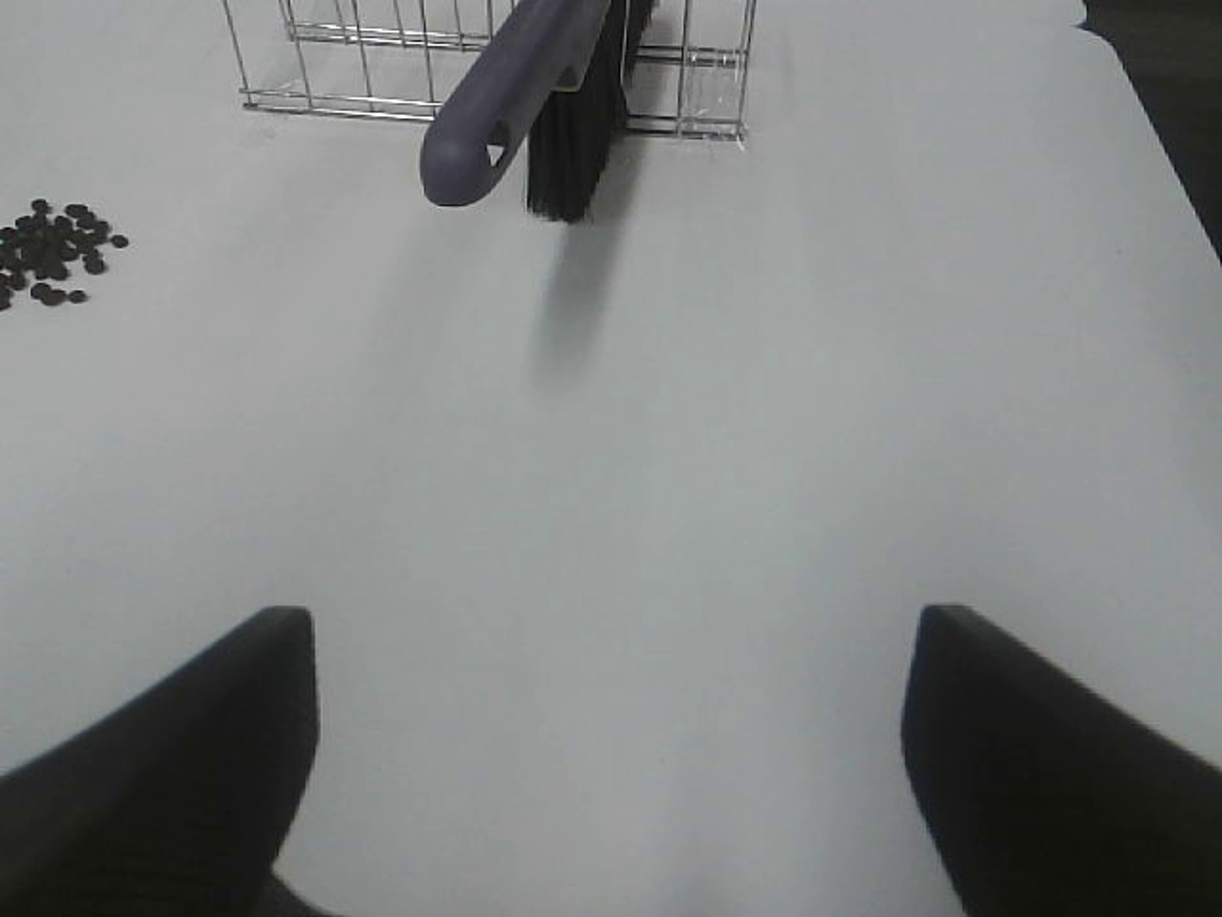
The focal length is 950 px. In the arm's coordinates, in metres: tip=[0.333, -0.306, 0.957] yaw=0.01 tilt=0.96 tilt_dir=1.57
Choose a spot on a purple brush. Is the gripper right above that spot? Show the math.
Purple brush: at (545, 86)
Where the gripper would land: below the image
Offset right in the image ≈ -0.019 m
Offset up in the image ≈ 0.300 m
Image right, in the arm's axes = (cos(yaw), sin(yaw)) = (cos(0.01), sin(0.01)) = (1.000, 0.010)
Image up, in the arm's axes = (-sin(yaw), cos(yaw)) = (-0.010, 1.000)
Move = offset right × image right + offset up × image up = -0.019 × (1.000, 0.010) + 0.300 × (-0.010, 1.000) = (-0.022, 0.300) m
New position = tip + move = (0.333, -0.306) + (-0.022, 0.300) = (0.311, -0.006) m
Length of the move = √((-0.022)² + 0.300²) = 0.301 m
Lined up (within 0.02 m)? 0.301 ≥ 0.02, so no
